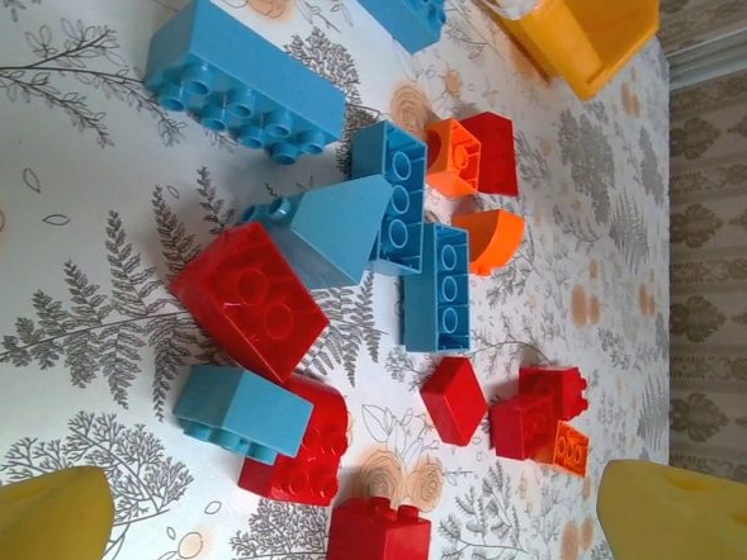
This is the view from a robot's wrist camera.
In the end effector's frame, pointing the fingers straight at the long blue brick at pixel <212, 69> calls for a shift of 4.3 cm to the left and 7.1 cm up.
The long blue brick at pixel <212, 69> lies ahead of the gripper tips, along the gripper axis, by 9.6 cm.
